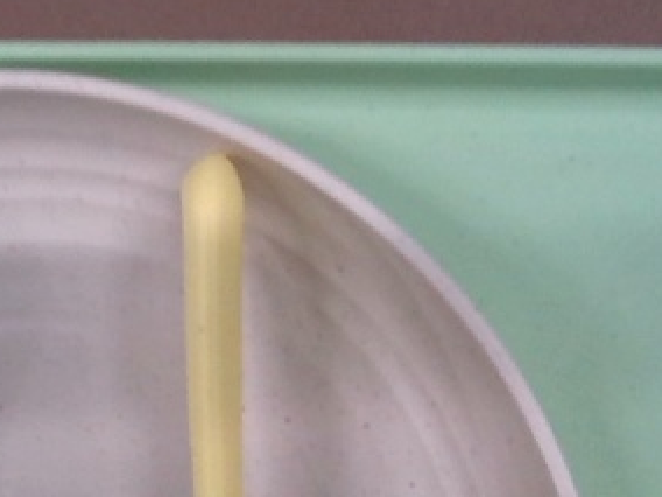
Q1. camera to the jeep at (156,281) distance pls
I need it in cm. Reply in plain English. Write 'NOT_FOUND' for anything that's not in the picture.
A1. NOT_FOUND

Q2. How far off is the spot at pixel (22,418) from the spot at pixel (271,159)? I need it in cm. Reply in plain English.
A2. The straight-line distance between the spot at pixel (271,159) and the spot at pixel (22,418) is 7.0 cm.

Q3. Find the plate. Give the pixel, then the depth in cm. Write 'NOT_FOUND' for anything that's not in the picture.
A3. (434,411), 15.9 cm

Q4. Report the depth value at the spot at pixel (162,362). I need it in cm. Reply in plain English.
A4. The estimated depth of the spot at pixel (162,362) from the camera is 16.7 cm.

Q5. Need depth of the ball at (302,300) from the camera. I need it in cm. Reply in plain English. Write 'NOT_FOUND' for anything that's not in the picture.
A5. NOT_FOUND

